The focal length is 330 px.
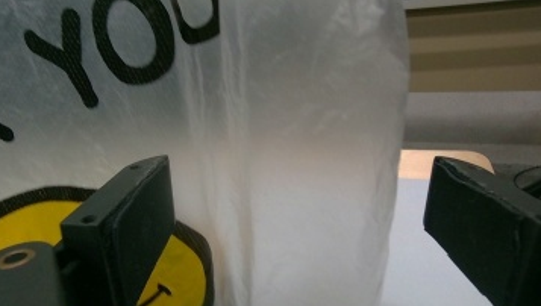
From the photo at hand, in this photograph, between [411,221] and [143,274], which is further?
[411,221]

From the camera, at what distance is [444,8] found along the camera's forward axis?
124.5 centimetres

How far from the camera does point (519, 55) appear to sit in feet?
4.109

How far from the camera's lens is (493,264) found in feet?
0.238

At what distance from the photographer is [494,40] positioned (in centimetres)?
125.0

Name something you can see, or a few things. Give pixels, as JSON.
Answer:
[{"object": "plastic bag", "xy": [302, 155]}]

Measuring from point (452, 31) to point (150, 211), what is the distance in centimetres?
148.8

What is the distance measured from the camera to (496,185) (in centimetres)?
7.7

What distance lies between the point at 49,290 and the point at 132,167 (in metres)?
0.045

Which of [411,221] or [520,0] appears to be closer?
[411,221]

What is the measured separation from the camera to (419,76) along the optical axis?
4.607 feet

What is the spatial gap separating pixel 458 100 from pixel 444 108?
144mm

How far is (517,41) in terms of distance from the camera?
123.0 cm

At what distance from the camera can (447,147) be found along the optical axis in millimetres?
1649

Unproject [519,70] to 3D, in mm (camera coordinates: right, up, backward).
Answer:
(989, 329, -1279)

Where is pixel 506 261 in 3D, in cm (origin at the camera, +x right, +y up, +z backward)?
(5.1, -2.4, -6.9)

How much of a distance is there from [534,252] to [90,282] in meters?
0.091

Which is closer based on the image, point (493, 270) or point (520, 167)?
point (493, 270)
